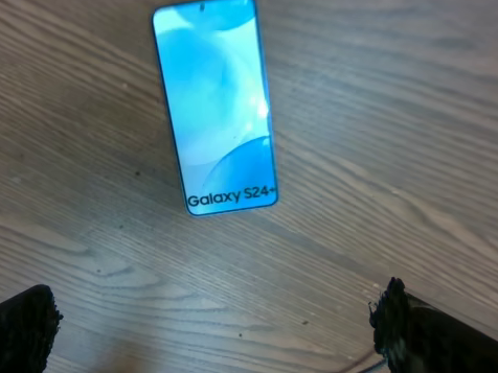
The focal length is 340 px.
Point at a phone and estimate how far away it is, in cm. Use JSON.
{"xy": [206, 29], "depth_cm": 23.7}
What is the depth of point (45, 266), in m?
0.298
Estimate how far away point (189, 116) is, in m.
0.254
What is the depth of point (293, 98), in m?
0.260
